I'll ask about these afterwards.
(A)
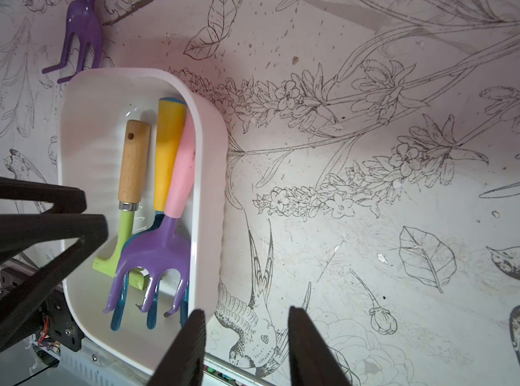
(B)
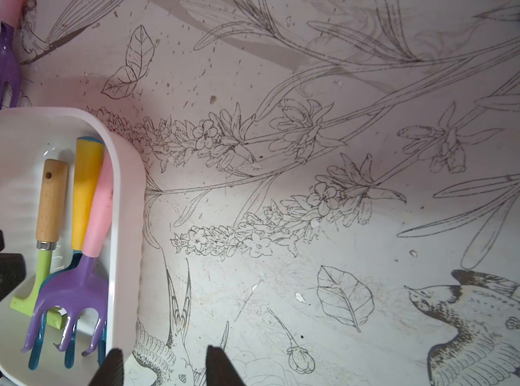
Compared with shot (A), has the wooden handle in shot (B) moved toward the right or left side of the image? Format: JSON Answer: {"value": "left"}
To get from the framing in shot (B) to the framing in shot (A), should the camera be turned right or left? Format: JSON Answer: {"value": "left"}
